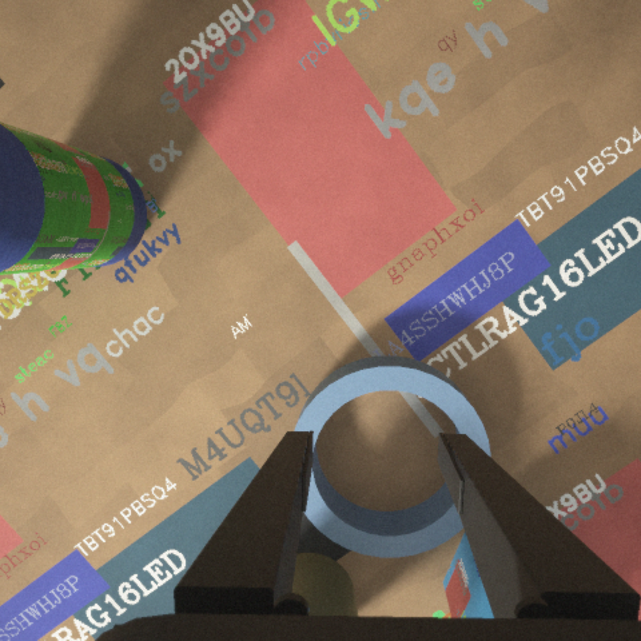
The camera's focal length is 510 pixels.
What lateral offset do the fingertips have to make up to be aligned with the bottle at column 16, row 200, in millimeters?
Approximately 114 millimeters to the left.
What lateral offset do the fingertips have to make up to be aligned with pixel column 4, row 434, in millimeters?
Approximately 197 millimeters to the left.
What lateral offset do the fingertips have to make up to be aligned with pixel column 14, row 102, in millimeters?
Approximately 175 millimeters to the left.
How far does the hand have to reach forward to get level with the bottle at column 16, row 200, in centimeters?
Roughly 1.9 centimeters ahead of the tips.
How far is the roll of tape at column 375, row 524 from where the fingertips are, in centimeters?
My estimate: 13.0 centimeters.
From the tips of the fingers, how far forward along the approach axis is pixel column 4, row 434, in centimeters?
Approximately 11.7 centimeters.
